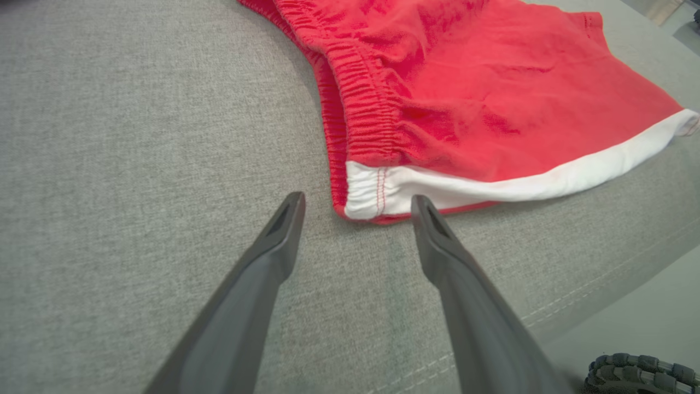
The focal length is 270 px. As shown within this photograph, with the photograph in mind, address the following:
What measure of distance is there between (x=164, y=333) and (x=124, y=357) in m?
0.014

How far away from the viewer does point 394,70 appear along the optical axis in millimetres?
118

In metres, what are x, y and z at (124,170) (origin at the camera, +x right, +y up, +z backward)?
(-0.094, 0.008, -0.108)

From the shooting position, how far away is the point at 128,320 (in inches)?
3.51

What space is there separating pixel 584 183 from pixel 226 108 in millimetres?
206

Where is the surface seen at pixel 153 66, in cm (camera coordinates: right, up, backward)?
(-10.2, 6.4, -13.5)

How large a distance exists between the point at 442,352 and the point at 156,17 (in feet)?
0.773

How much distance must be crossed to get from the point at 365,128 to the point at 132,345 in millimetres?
111

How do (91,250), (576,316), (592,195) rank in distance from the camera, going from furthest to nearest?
1. (592,195)
2. (576,316)
3. (91,250)

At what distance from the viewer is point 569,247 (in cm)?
14.5

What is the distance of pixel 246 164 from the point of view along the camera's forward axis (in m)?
0.120

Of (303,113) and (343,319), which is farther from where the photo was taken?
(303,113)

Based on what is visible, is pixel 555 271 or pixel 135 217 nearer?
pixel 135 217

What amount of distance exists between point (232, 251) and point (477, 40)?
0.211m

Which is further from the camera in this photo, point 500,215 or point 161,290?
point 500,215

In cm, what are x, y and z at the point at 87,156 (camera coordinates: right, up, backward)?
(-11.0, 1.4, -10.7)

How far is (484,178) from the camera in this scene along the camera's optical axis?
12.6cm

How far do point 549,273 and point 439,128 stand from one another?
0.098 metres

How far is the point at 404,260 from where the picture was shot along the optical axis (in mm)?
120

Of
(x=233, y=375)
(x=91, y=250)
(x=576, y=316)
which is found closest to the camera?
(x=233, y=375)

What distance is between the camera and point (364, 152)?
0.099 m

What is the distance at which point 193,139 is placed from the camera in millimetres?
120

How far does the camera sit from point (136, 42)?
141 millimetres
